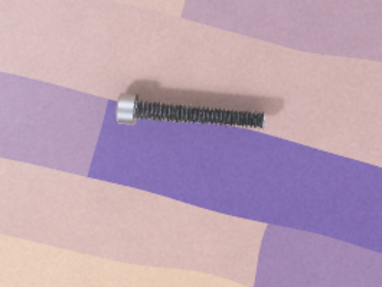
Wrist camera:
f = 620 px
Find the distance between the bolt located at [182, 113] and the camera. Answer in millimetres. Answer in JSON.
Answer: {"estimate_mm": 186}
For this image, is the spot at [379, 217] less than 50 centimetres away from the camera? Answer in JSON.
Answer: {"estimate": true}
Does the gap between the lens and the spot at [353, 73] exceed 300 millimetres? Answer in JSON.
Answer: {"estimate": false}
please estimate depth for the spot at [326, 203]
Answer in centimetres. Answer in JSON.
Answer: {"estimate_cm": 21}
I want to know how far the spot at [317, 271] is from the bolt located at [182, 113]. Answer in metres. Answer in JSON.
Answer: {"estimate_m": 0.08}
